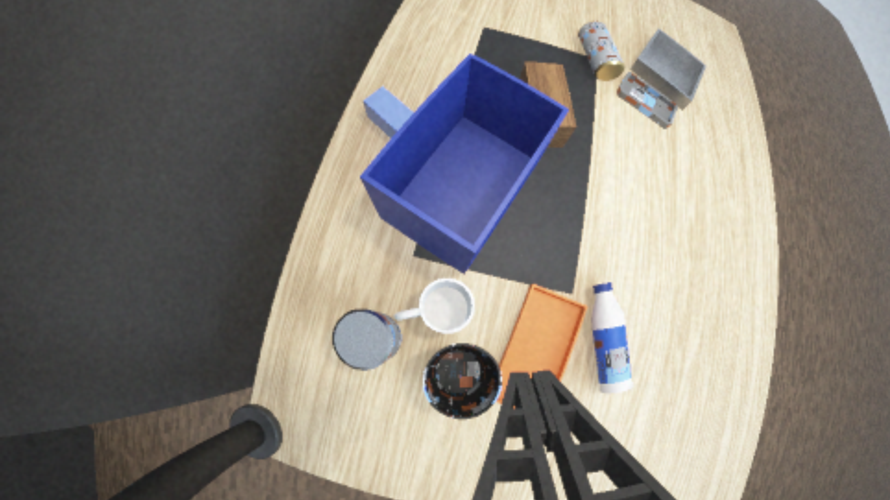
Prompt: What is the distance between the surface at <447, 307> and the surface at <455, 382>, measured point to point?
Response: 112 mm

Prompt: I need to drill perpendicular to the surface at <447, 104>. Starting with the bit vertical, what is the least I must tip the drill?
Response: 90 deg

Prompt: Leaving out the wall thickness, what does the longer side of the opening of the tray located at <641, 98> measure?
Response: 119 mm

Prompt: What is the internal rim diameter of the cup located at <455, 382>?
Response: 89 mm

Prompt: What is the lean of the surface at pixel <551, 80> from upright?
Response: 90 deg

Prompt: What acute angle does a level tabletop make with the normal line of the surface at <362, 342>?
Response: 90 deg

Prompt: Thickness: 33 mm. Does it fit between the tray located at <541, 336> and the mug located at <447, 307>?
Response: yes

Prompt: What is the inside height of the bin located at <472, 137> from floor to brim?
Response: 153 mm

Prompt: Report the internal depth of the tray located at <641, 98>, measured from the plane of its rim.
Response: 12 mm

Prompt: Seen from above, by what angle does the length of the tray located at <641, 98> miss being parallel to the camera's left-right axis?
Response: 34 deg

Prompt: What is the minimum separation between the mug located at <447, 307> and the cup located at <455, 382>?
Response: 14 mm

